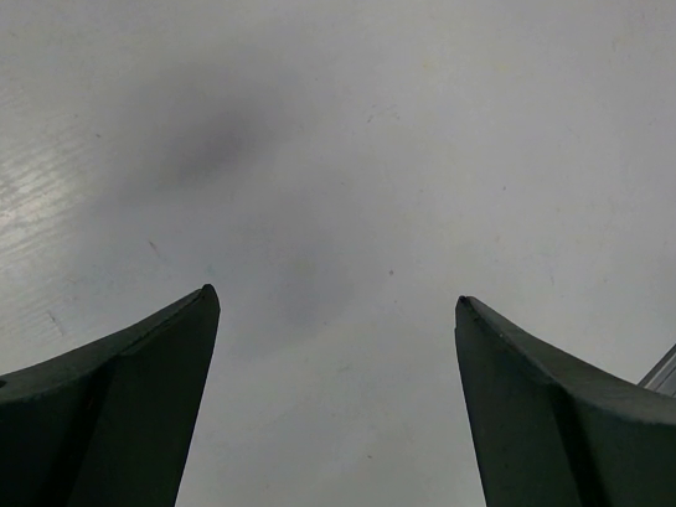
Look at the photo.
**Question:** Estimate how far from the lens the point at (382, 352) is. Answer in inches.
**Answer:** Roughly 14 inches.

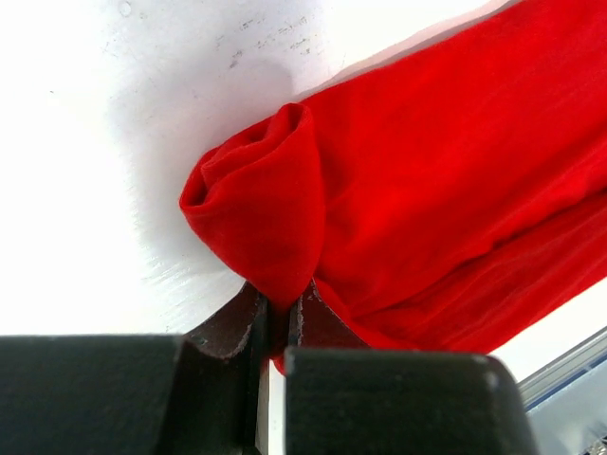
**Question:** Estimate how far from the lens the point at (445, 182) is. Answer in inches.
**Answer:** Roughly 6 inches.

